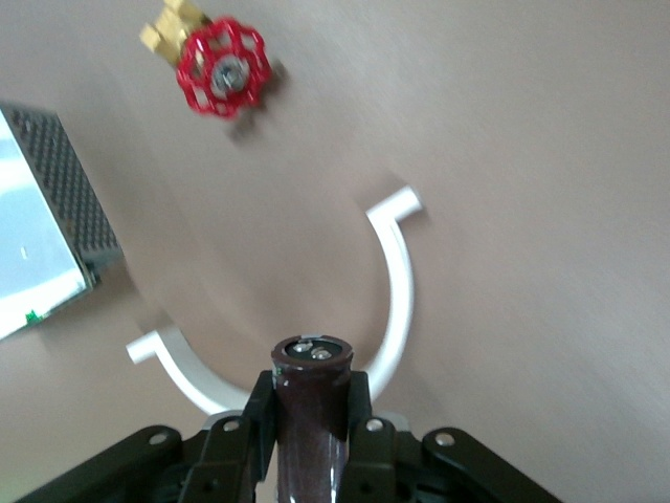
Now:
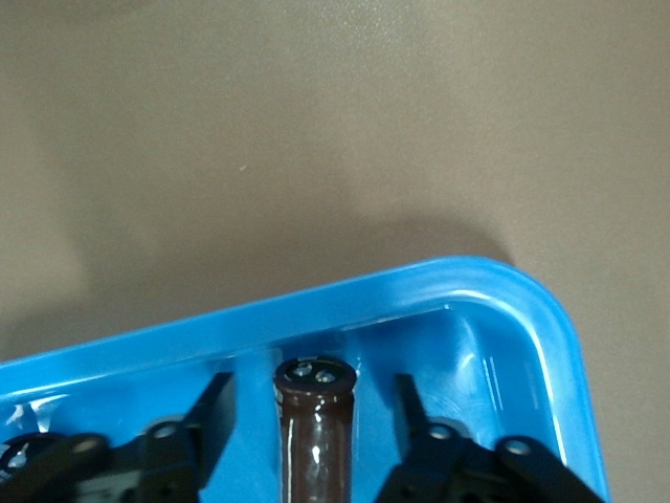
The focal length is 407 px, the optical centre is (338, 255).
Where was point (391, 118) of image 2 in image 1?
[605, 465]
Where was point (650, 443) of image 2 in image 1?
out of view
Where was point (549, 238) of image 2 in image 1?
out of view
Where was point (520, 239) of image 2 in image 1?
out of view
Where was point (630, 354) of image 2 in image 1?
out of view
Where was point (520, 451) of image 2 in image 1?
on the gripper
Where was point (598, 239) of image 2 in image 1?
out of view
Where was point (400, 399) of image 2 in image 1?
on the gripper
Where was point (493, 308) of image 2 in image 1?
out of view
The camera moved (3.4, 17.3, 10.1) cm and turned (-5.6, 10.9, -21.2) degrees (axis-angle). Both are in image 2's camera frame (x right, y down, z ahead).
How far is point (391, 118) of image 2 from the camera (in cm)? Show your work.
Same point in image 1: (605, 465)
Lens distortion: small
Without the rotation = (605, 465) rotated by (5.6, -10.9, 21.2) degrees = (425, 461)
Shift in y = 461 - 118 = 343 px
Pixels from centre = 461 - 255 = 206 px
Depth = (focal length * move down - pixels from centre * move ahead) / shift = (407 * 17.3 - 206 * 10.1) / 343 = (7041.1 - 2080.6) / 343 = 4960.5 / 343 = 14.5 cm
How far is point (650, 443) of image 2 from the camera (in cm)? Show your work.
Same point in image 1: out of view, so can't triangulate
Depth: about 15.0 cm
